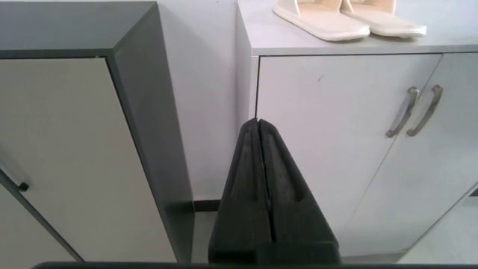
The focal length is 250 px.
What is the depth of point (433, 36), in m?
0.30
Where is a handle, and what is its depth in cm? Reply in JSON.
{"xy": [437, 90], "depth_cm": 31.3}
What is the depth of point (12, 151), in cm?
35.1
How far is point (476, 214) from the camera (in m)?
0.96
